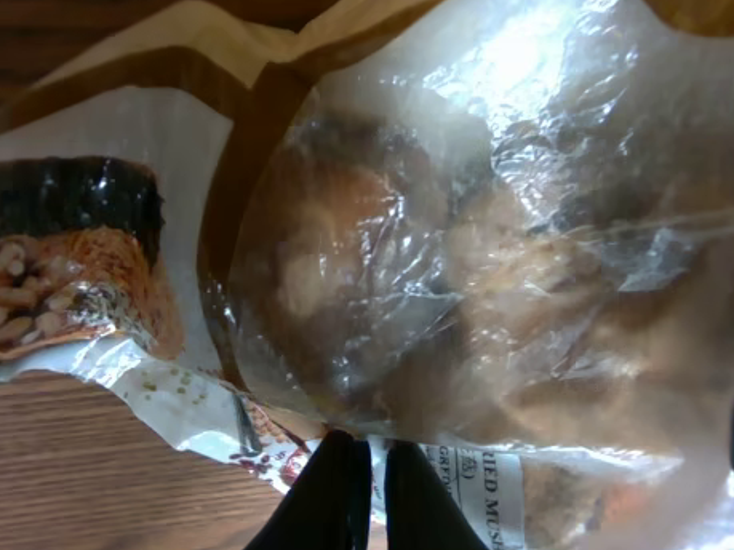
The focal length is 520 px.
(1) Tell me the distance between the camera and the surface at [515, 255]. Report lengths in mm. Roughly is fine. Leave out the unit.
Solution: 92
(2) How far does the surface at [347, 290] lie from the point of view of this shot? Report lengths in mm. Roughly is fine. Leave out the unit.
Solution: 86
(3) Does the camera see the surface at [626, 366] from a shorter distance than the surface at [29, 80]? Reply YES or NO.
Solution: NO
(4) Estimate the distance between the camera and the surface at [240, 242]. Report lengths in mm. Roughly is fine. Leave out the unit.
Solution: 85
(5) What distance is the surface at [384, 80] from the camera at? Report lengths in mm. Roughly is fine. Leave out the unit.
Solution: 78
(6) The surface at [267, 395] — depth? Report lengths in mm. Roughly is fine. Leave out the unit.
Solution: 89
